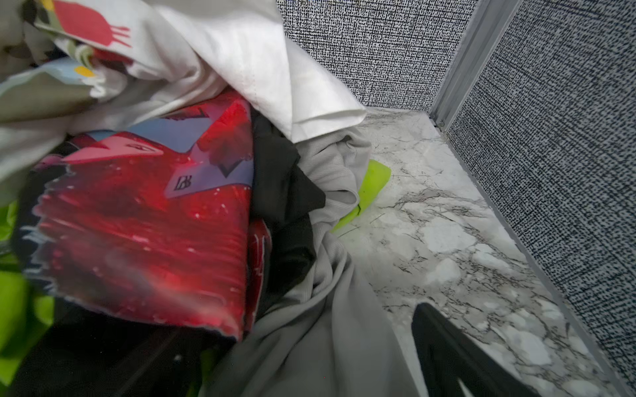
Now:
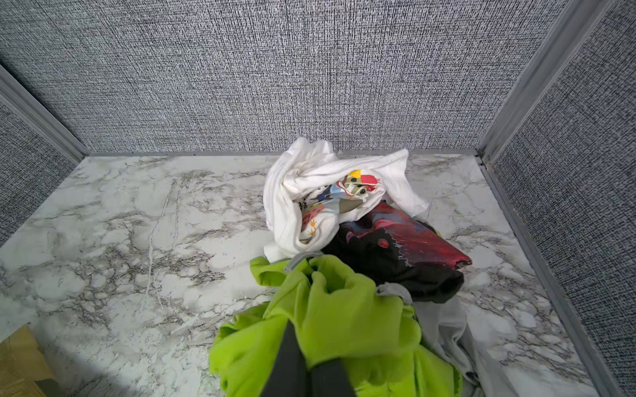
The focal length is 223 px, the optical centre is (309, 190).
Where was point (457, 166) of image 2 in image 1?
[405, 121]
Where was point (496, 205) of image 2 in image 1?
[457, 166]
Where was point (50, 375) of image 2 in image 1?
out of view
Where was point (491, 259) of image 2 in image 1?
[458, 237]
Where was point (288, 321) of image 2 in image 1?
moved
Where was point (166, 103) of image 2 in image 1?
out of view
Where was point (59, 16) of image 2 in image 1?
out of view
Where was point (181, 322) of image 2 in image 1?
out of view
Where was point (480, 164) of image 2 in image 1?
[434, 125]
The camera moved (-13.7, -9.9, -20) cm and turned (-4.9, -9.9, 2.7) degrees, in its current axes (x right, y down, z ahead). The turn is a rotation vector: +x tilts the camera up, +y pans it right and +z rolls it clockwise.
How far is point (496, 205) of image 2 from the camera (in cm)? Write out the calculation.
In image 1: (457, 166)
Lens distortion: small
With the camera's turn undone = (457, 166) rotated by (4.9, 9.9, -2.7) degrees = (521, 132)
Disparity in y = 132 - 205 = -73 px
Pixels from centre = 132 - 190 = -58 px
Depth = (focal length × move down - pixels from centre × move ahead) / disparity = (223 × (-9.9) - (-58) × (-20)) / (-73) = (-2207.7 - 1160) / (-73) = -3367.7 / (-73) = 46.1 cm
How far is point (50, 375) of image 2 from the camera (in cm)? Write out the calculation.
In image 1: out of view, so can't triangulate
Estimated depth ≈ 32.7 cm
